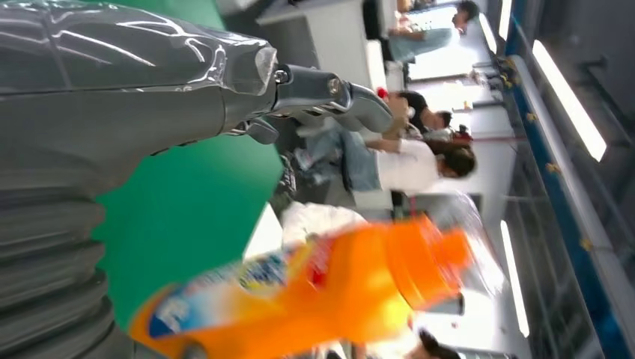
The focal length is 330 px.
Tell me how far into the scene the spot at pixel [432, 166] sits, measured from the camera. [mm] 2023 mm
